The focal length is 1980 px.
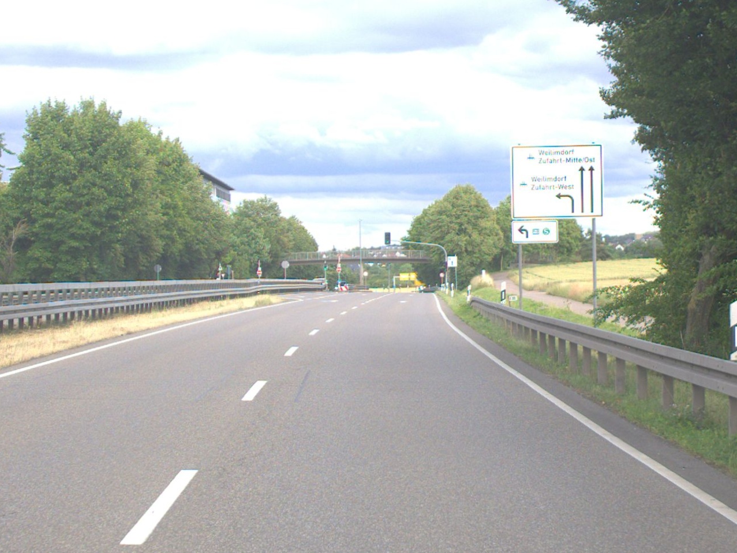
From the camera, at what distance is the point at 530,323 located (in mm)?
45929

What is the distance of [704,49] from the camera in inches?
1260

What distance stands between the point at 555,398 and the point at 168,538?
1270 cm

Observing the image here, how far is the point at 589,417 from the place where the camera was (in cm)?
2016

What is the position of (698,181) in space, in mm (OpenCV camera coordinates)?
(6074, -1734, 36427)

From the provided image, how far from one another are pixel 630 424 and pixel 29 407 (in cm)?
631

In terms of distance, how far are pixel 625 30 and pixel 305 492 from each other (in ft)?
65.3

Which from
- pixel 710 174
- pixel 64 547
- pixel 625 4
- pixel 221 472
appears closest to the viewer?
pixel 64 547

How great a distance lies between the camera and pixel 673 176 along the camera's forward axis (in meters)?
38.7

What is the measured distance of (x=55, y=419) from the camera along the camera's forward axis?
19315 mm

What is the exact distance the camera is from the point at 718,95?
31.8 m

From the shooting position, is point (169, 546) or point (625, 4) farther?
point (625, 4)

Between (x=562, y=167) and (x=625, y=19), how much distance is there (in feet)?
69.6

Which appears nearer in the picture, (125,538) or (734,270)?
(125,538)

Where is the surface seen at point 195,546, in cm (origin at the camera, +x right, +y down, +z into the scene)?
(-95, 148, 1085)

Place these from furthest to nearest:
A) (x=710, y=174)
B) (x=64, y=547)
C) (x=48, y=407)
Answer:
(x=710, y=174), (x=48, y=407), (x=64, y=547)

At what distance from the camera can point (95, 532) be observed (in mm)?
11370

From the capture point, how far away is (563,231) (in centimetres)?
5404

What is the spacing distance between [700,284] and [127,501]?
2321 cm

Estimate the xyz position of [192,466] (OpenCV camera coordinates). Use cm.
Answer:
(-135, 145, 1516)

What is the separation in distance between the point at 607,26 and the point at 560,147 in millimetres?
18915

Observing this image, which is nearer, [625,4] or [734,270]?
[734,270]

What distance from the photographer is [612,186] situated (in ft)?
177
